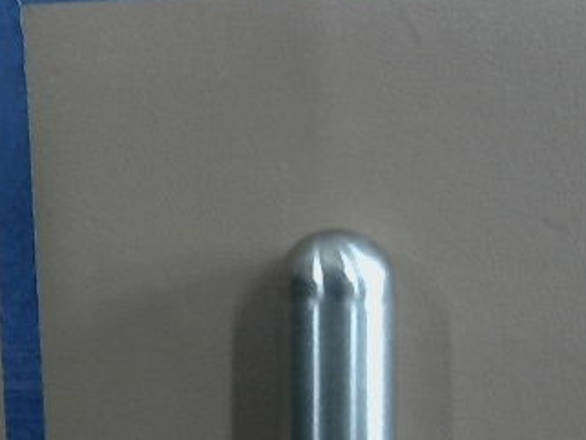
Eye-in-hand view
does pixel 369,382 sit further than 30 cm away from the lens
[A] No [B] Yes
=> [A] No
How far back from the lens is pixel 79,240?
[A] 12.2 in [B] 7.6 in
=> [B] 7.6 in
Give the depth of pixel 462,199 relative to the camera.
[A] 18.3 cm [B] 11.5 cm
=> [A] 18.3 cm
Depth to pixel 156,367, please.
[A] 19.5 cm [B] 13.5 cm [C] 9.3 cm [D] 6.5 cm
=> [A] 19.5 cm
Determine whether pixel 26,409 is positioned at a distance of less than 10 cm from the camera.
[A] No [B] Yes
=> [A] No
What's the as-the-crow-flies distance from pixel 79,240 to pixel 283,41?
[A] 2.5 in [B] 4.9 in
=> [A] 2.5 in
